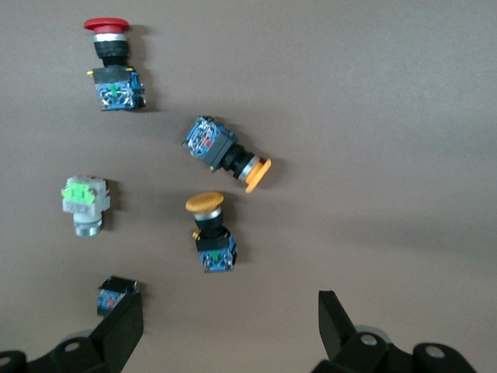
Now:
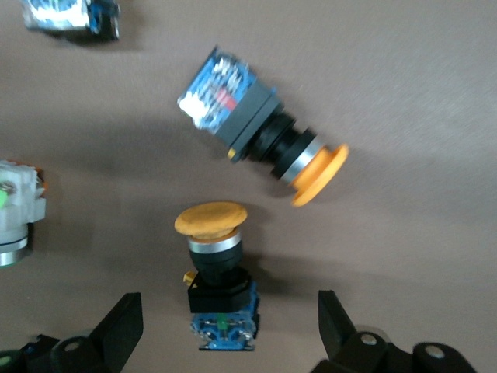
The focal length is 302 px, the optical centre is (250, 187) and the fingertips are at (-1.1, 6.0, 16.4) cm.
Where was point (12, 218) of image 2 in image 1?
[96, 208]
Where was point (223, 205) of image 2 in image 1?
[210, 194]
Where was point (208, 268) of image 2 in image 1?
[205, 227]
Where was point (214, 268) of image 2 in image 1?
[208, 228]
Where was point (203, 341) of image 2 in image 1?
[205, 268]
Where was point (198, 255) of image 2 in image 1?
[199, 221]
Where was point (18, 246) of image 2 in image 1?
[98, 224]
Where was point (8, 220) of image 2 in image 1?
[95, 209]
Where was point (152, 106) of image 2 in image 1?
[167, 142]
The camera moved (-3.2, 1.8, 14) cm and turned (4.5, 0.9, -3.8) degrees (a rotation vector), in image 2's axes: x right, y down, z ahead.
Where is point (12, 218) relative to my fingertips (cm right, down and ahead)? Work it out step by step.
Match in image 1: (96, 208)
Lens distortion: small
Corrected for the turn = (96, 208) rotated by (-4.5, -0.9, 3.8) degrees = (87, 222)
Disparity in x = 87 − 12 = 75 px
Pixels from centre = 87 − 250 = -163 px
Depth = (focal length × move right − pixels from centre × move ahead) / disparity = (302 × (-3.2) − (-163) × 14) / 75 = (-966.4 − (-2282)) / 75 = 1315.6 / 75 = 17.5 cm
Right of the camera ≈ -14.0 cm
Down from the camera ≈ 1.8 cm
Offset = (right, down, depth) − fingertips = (-14.0, 1.8, 17.5) − (-1.1, 6.0, 16.4) = (-12.9, -4.2, 1.1) cm
Between the fingers? no
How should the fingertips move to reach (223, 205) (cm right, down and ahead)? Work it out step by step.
Match in image 1: (210, 194)
Lens distortion: small, but the parallax is too slight for a reliable depth
Estimated depth ≈ 17.2 cm
Right of the camera = (x − centre x) × depth / focal length = (223 − 250) × 17.2 / 302 = -1.5 cm
Down from the camera = (y − centre y) × depth / focal length = (205 − 187) × 17.2 / 302 = 1.0 cm
Offset = (right, down, depth) − fingertips = (-1.5, 1.0, 17.2) − (-1.1, 6.0, 16.4) = (-0.4, -5.0, 0.8) cm
Between the fingers? no
